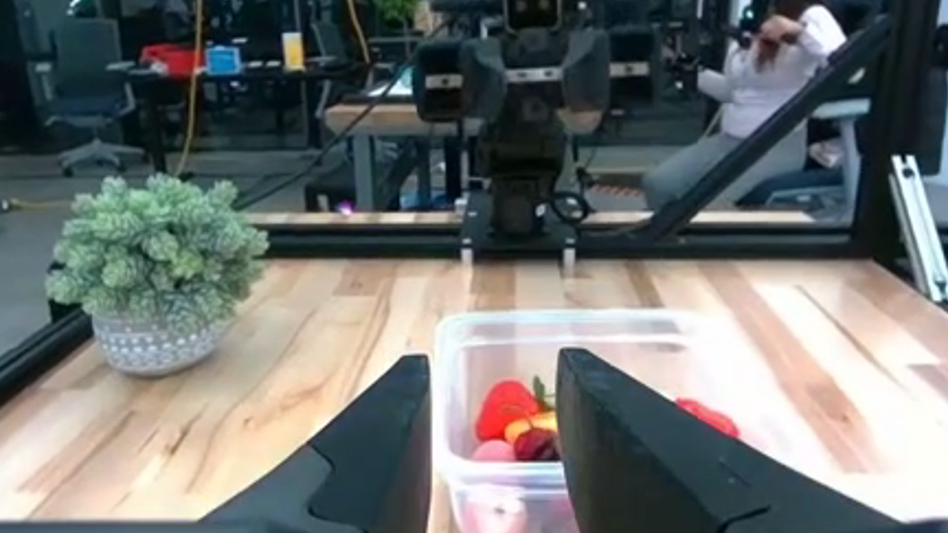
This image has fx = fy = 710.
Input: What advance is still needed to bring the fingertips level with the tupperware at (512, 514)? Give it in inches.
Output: 6.2 in
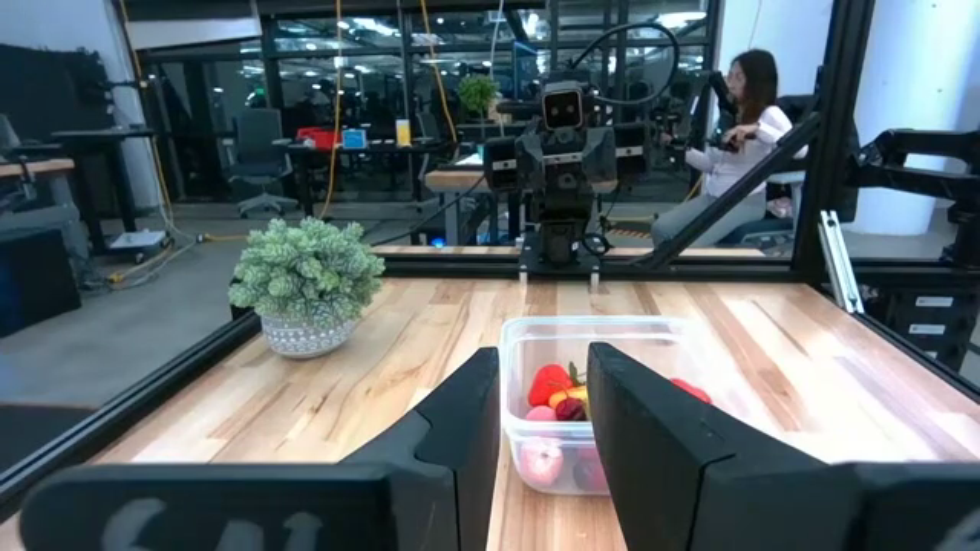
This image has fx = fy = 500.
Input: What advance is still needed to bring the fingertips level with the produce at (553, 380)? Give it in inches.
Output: 10.3 in
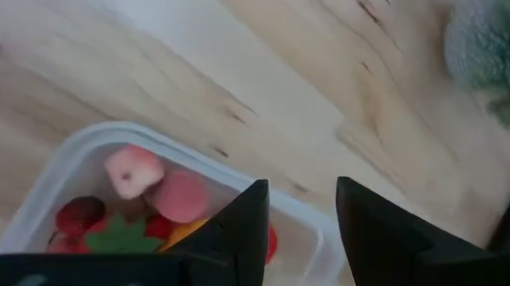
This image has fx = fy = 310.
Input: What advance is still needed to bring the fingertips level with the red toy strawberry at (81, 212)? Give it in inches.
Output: 2.0 in
